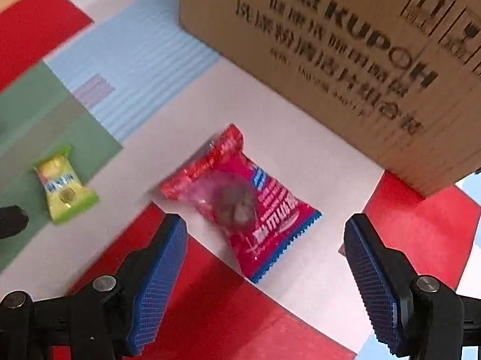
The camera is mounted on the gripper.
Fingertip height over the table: 56 mm
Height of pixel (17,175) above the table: 0 mm
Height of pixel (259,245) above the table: 20 mm
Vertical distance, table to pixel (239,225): 19 mm
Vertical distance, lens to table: 183 mm
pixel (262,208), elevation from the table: 26 mm
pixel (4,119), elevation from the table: 0 mm
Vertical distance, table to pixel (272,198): 25 mm
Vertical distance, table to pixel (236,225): 18 mm
